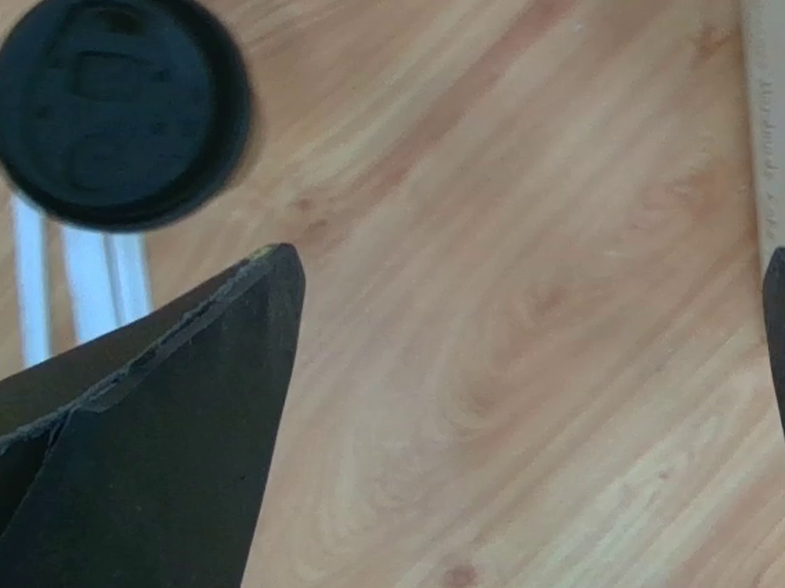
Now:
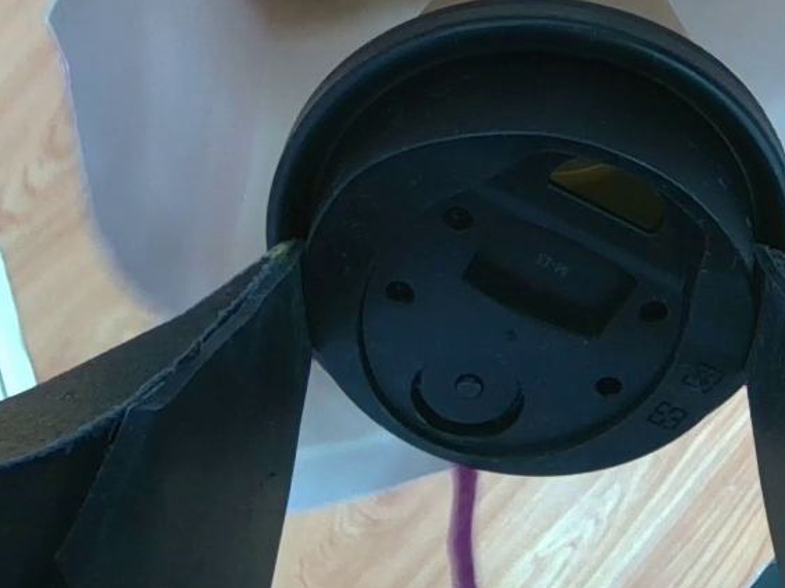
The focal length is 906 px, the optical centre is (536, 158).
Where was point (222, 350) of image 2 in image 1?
on the gripper
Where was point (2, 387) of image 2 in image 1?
[107, 252]
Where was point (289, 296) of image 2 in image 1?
on the gripper
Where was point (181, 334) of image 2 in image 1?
on the gripper
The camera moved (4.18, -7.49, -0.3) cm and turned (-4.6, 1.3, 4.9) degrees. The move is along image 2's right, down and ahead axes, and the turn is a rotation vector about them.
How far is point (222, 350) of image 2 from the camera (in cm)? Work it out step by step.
Same point in image 1: it moves with the camera, so can't triangulate
Estimated depth ≈ 10.1 cm
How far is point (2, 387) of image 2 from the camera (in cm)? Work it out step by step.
Same point in image 1: (107, 252)
Lens distortion: small
With the camera's turn undone = (107, 252) rotated by (4.6, -1.3, -4.9) degrees = (91, 217)
Parallax in y = 217 - 387 = -170 px
Pixels from centre = 217 - 158 = 59 px
Depth = (focal length * move down - pixels from centre * move ahead) / parallax = (906 * (-7.49) - 59 * (-0.3)) / (-170) = (-6785.94 - (-17.7)) / (-170) = -6768.24 / (-170) = 39.8 cm
